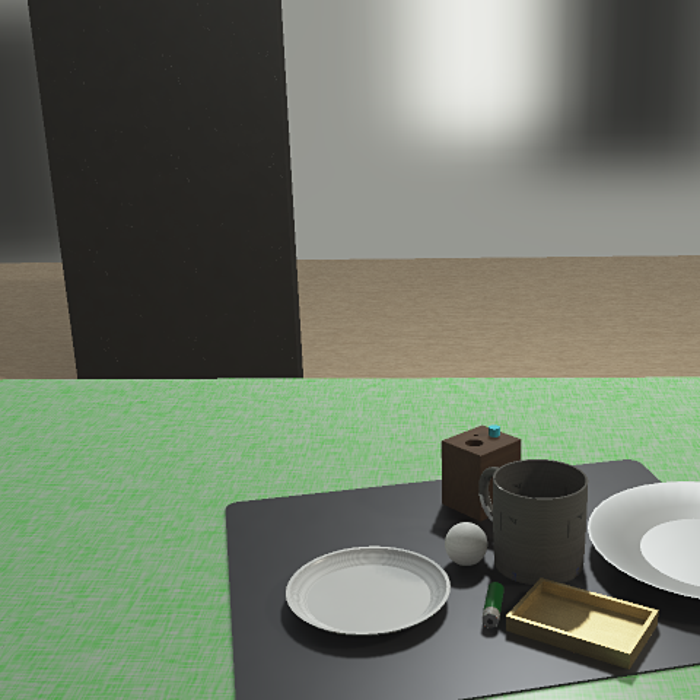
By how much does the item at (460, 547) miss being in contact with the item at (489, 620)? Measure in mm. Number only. 41
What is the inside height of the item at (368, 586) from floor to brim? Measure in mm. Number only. 10
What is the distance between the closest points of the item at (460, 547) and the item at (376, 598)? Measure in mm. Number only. 17
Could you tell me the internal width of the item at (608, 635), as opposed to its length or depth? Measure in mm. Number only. 62
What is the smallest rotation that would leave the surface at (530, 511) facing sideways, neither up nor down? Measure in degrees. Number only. 0
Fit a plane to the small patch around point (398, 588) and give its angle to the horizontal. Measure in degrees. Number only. 0
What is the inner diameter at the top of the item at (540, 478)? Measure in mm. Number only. 82
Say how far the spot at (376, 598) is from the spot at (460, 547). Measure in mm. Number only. 91
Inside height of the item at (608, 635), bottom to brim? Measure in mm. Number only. 10
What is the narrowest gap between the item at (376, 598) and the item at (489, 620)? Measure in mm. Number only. 31
